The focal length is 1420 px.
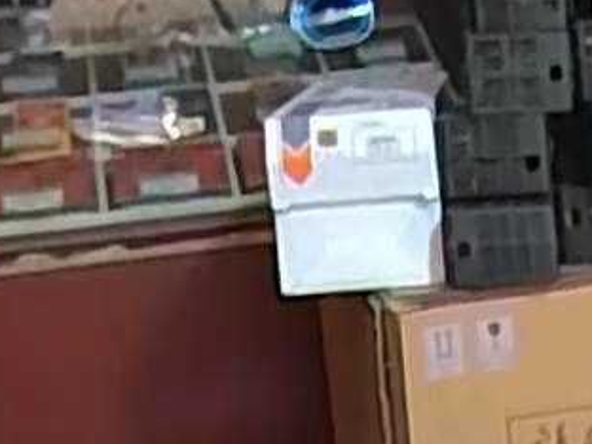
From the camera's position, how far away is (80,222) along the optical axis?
4.472 feet

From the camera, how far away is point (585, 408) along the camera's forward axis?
39.76 inches

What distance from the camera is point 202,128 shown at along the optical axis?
60.00 inches

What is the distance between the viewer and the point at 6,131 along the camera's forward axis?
1.466 metres

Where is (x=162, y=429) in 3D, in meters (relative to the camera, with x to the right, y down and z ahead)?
(-0.126, 0.200, 1.412)

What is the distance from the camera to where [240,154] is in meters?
1.507

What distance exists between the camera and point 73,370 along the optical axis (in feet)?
4.570

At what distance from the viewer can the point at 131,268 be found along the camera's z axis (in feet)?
4.525

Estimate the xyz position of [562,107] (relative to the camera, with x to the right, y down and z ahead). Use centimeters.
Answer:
(18.4, -7.9, 96.3)

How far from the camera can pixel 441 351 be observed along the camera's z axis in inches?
38.98

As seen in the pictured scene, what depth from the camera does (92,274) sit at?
1.373 m

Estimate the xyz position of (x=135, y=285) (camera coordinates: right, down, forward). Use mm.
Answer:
(-149, 59, 1383)
